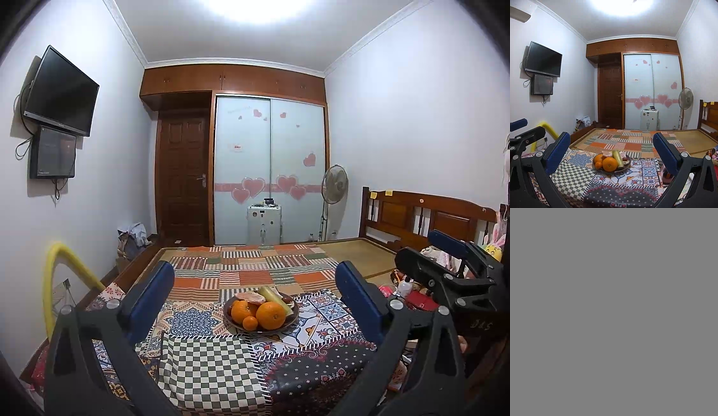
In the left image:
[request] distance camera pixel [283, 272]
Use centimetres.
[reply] Approx. 111.7 centimetres.
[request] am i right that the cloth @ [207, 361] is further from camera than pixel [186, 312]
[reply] No.
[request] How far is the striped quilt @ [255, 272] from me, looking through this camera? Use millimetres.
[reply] Approx. 1123 millimetres.
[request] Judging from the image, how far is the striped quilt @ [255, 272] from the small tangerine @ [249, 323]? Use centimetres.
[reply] Approx. 76.8 centimetres.
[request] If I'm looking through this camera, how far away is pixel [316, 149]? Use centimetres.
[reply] Approx. 245.9 centimetres.
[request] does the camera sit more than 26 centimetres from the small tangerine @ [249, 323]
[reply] Yes.
